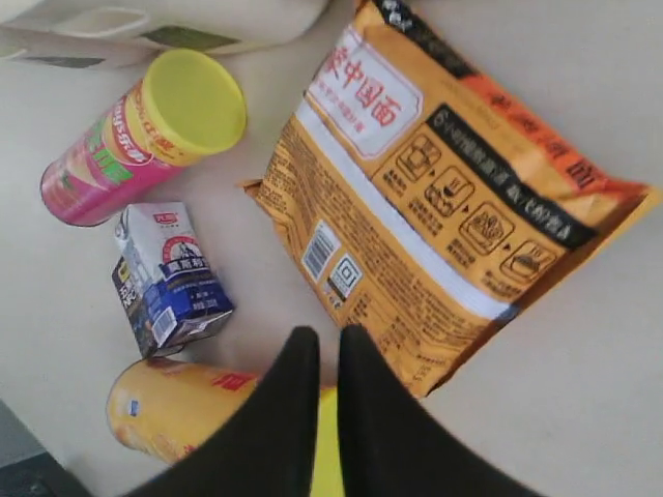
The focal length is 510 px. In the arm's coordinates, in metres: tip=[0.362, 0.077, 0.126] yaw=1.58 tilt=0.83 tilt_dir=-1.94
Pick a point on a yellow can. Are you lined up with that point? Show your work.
Yellow can: at (175, 408)
Going straight down, the gripper lands at: (512, 300)
Gap right in the image ≈ -0.200 m
Gap up in the image ≈ -0.100 m
Image right, in the arm's axes = (cos(yaw), sin(yaw)) = (cos(1.58), sin(1.58)) = (-0.009, 1.000)
Image up, in the arm's axes = (-sin(yaw), cos(yaw)) = (-1.000, -0.009)
Move = gap right * image right + gap up * image up = -0.200 * (-0.009, 1.000) + (-0.100) * (-1.000, -0.009) = (0.102, -0.199) m
Target = tip + move = (0.362, 0.077) + (0.102, -0.199) = (0.464, -0.122) m
Distance to move = sqrt(0.102^2 + (-0.199)^2) = 0.224 m
Lined up (within 0.02 m)? 0.224 >= 0.02, so no
